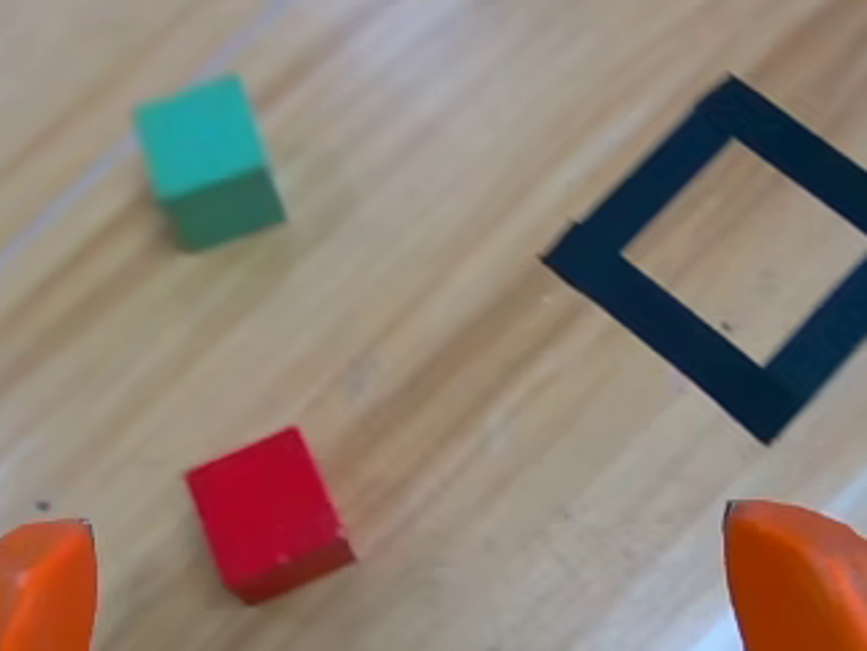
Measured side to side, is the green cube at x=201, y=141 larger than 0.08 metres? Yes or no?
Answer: No
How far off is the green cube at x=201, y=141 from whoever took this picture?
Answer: 14.5 inches, roughly.
